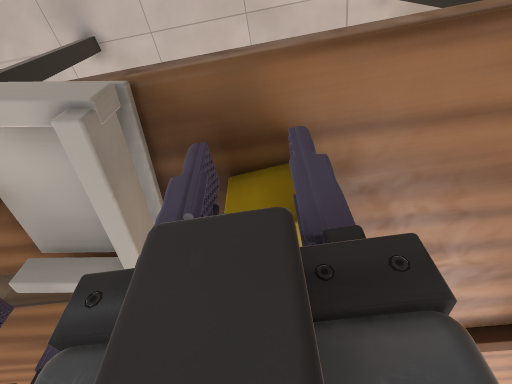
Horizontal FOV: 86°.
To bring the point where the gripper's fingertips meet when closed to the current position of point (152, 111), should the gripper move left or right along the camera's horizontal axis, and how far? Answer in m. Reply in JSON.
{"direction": "left", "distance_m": 0.068}

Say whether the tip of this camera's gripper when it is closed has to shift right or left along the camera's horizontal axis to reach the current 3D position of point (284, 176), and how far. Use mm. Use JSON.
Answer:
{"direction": "right", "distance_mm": 23}

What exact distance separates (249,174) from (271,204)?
1.72 inches

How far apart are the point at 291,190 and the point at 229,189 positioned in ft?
0.160

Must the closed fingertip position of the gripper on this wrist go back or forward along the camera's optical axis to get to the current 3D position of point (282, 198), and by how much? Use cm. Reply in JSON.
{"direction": "forward", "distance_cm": 2.6}

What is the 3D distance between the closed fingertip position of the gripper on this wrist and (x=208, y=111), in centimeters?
5.6

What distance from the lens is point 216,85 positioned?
0.583 feet

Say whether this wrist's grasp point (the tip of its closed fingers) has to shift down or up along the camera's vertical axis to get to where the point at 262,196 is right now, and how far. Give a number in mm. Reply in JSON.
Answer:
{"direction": "down", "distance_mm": 24}

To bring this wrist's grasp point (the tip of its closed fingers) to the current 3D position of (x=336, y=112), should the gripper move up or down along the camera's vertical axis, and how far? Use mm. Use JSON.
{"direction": "up", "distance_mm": 34}

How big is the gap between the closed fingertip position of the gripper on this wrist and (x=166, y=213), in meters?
0.065

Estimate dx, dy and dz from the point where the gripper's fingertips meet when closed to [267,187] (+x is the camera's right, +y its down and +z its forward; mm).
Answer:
(11, 17, 40)

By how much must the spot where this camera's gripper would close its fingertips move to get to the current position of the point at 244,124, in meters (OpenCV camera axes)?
(-0.006, -0.027, 0.038)

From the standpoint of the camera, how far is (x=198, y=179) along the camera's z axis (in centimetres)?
12.5

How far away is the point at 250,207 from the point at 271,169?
4.2cm

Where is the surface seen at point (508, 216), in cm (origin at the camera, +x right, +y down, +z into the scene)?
(23.1, 2.2, 25.2)

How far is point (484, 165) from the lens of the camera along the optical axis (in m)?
0.217

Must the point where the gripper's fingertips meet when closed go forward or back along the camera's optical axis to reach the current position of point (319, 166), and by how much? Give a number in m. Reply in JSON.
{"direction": "back", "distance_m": 0.042}

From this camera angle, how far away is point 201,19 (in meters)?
0.836

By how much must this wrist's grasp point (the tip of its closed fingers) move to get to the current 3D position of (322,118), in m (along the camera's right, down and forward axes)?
(0.049, -0.031, 0.035)

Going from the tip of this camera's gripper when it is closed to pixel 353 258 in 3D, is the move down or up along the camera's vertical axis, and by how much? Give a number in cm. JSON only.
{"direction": "down", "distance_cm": 3.7}
